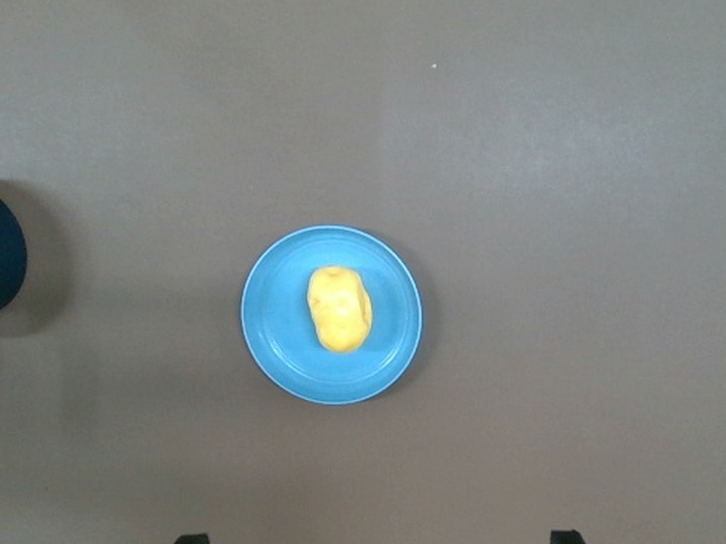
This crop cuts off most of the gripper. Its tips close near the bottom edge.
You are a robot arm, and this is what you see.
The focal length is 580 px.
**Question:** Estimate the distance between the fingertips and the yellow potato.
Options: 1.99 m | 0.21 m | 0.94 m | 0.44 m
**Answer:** 0.44 m

